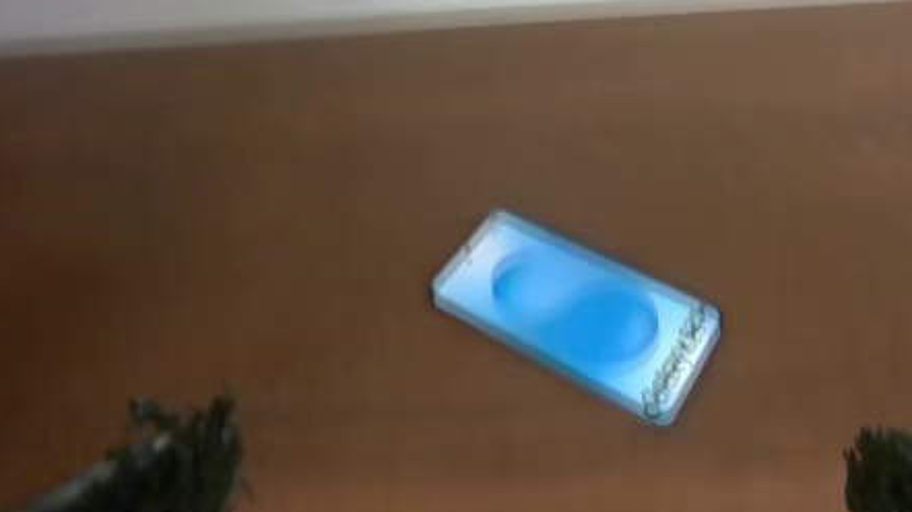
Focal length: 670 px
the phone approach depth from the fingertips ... 0.249 metres.
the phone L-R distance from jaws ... 0.014 metres to the right.
